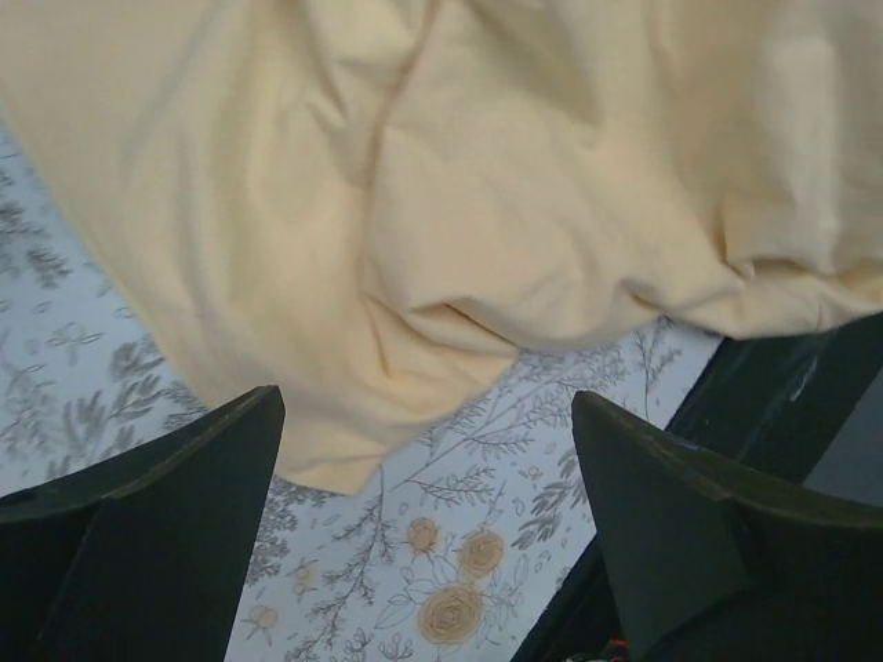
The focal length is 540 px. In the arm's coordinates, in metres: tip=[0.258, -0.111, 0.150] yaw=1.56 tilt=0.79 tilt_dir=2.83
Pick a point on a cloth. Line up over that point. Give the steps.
Cloth: at (348, 200)
Where the gripper would land: (363, 345)
Error right in the picture ~ -0.004 m
Error up in the picture ~ 0.068 m
Picture right, in the arm's axes = (cos(yaw), sin(yaw)) = (cos(1.56), sin(1.56)) = (0.011, 1.000)
Picture up, in the arm's axes = (-sin(yaw), cos(yaw)) = (-1.000, 0.011)
Move = error right * picture right + error up * picture up = -0.004 * (0.011, 1.000) + 0.068 * (-1.000, 0.011) = (-0.068, -0.003) m
Target = tip + move = (0.258, -0.111) + (-0.068, -0.003) = (0.190, -0.114) m
Length of the move = sqrt((-0.068)**2 + (-0.003)**2) = 0.068 m
Lined up to begin with (within 0.02 m)? 0.068 >= 0.02, so no
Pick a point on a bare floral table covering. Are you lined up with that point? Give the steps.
Bare floral table covering: at (436, 566)
Where the gripper would land: (363, 345)
Error right in the picture ~ 0.043 m
Error up in the picture ~ -0.134 m
Picture right, in the arm's axes = (cos(yaw), sin(yaw)) = (cos(1.56), sin(1.56)) = (0.011, 1.000)
Picture up, in the arm's axes = (-sin(yaw), cos(yaw)) = (-1.000, 0.011)
Move = error right * picture right + error up * picture up = 0.043 * (0.011, 1.000) + (-0.134) * (-1.000, 0.011) = (0.134, 0.042) m
Target = tip + move = (0.258, -0.111) + (0.134, 0.042) = (0.392, -0.069) m
Length of the move = sqrt(0.134**2 + 0.042**2) = 0.140 m
Lined up (within 0.02 m)? 0.140 >= 0.02, so no
